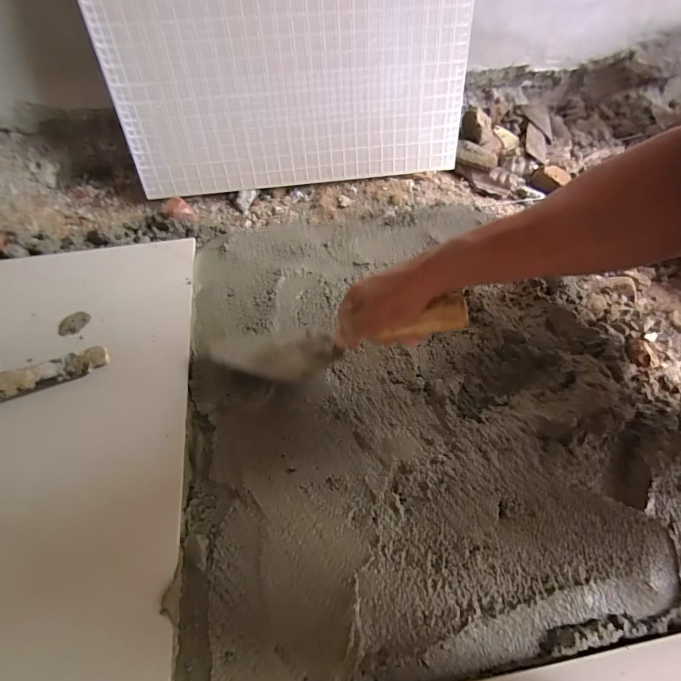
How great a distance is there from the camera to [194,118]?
0.645 meters

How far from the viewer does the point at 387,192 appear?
733 mm

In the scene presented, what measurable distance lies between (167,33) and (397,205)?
0.450 metres

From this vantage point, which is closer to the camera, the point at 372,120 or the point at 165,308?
the point at 165,308

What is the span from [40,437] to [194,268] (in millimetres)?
297

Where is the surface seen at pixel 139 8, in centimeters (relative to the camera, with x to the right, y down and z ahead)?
(-29.8, -49.1, 56.4)

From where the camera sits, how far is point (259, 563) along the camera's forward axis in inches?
14.57

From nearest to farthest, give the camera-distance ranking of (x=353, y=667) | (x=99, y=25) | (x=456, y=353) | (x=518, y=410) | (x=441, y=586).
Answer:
(x=353, y=667), (x=441, y=586), (x=518, y=410), (x=456, y=353), (x=99, y=25)

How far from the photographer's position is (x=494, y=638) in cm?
34.1

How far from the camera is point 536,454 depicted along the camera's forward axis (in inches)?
16.25

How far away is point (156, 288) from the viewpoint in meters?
0.564

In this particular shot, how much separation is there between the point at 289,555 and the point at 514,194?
73.6cm

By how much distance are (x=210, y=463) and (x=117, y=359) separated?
19.8cm

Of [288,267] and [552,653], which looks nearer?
[552,653]

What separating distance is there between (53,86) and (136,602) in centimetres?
89.0

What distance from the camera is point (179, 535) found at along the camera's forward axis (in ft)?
1.267

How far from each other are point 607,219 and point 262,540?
405mm

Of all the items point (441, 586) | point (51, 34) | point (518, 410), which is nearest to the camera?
point (441, 586)

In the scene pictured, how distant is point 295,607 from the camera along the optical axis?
350 millimetres

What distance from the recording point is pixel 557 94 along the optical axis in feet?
2.869

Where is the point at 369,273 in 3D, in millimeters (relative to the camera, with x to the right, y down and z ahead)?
(44, -102, 579)

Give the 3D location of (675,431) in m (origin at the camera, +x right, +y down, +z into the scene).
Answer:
(0.368, 0.100, 0.419)

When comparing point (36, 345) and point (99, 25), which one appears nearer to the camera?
point (36, 345)
